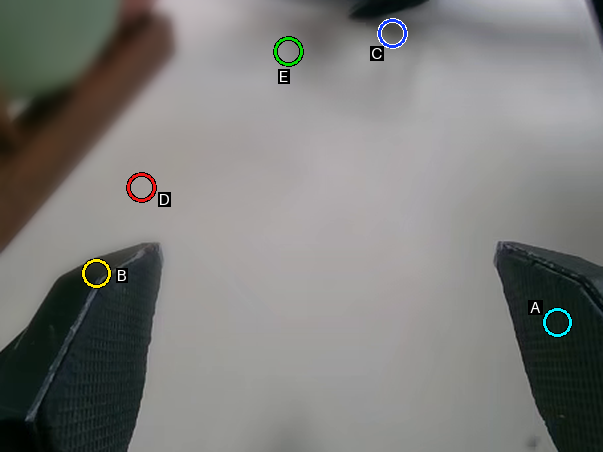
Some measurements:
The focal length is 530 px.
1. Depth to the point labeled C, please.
31 cm
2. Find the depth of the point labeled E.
29 cm
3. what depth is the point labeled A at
8 cm
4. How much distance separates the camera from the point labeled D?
21 cm
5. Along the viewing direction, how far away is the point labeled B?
8 cm
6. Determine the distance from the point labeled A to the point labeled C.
26 cm
